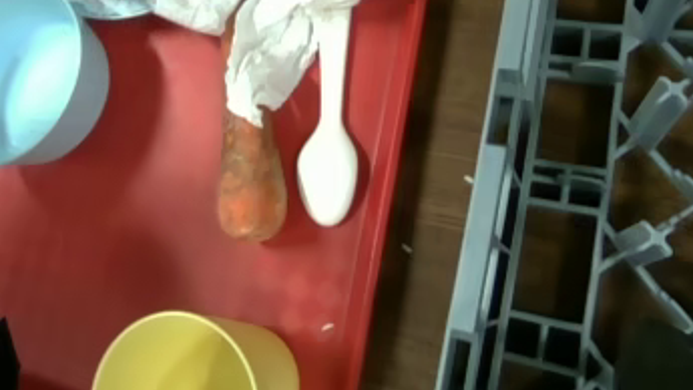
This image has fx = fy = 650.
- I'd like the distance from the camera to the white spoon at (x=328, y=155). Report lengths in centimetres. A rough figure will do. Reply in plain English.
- The distance between the lens and the white spoon at (x=328, y=155) is 35 centimetres.
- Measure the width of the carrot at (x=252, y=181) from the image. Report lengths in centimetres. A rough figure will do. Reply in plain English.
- Measured across, the carrot at (x=252, y=181) comes to 3 centimetres.
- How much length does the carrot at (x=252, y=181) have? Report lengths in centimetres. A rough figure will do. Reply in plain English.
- Along its longest axis, the carrot at (x=252, y=181) measures 6 centimetres.
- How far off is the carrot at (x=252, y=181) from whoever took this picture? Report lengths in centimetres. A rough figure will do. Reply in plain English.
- The carrot at (x=252, y=181) has a depth from the camera of 33 centimetres.
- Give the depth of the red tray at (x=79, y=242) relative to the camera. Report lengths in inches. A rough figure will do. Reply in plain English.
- In this image, the depth of the red tray at (x=79, y=242) is roughly 16 inches.
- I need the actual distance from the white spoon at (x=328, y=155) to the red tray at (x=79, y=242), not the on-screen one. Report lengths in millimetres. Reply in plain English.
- The white spoon at (x=328, y=155) and the red tray at (x=79, y=242) are 166 millimetres apart.
